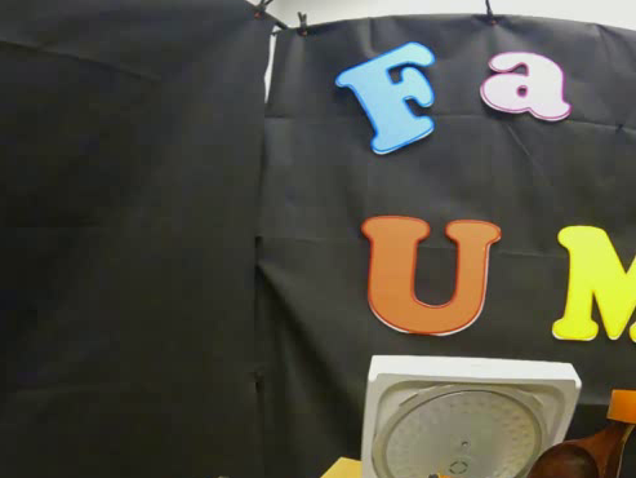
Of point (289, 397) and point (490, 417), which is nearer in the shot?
point (490, 417)

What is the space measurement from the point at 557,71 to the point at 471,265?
626mm

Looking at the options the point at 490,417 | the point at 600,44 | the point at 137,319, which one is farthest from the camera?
the point at 600,44

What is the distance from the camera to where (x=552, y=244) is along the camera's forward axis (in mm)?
820

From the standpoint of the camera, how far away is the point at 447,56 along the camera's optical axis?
96.5 cm

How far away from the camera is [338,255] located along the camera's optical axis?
96.7 centimetres

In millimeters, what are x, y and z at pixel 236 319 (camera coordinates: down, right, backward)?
(210, -193, -937)

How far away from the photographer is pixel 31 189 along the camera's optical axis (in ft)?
1.83

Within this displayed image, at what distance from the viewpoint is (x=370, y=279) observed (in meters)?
0.94

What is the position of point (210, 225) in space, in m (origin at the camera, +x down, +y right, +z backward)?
(-0.039, -0.236, -0.893)

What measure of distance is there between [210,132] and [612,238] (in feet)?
3.13

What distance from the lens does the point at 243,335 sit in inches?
37.41

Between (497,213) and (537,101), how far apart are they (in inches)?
13.80

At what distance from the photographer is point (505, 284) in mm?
843

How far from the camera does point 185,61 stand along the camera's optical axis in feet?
2.71

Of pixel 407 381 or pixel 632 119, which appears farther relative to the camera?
pixel 632 119

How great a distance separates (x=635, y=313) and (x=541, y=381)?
63.2 cm
